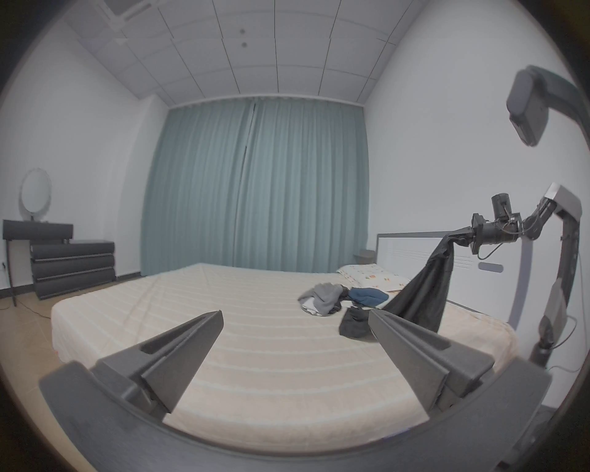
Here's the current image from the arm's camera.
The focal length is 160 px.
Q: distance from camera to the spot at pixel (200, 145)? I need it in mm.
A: It's roughly 1928 millimeters from the lens.
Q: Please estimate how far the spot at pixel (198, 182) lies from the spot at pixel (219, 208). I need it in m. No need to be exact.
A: Looks like 0.52 meters.
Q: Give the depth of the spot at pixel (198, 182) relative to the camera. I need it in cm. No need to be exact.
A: It's roughly 191 centimeters from the lens.
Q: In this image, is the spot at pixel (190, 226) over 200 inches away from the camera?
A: no
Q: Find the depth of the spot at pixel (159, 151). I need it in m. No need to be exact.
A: Approximately 1.92 meters.
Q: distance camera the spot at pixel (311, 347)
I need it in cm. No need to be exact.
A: The spot at pixel (311, 347) sits about 46 centimeters away.
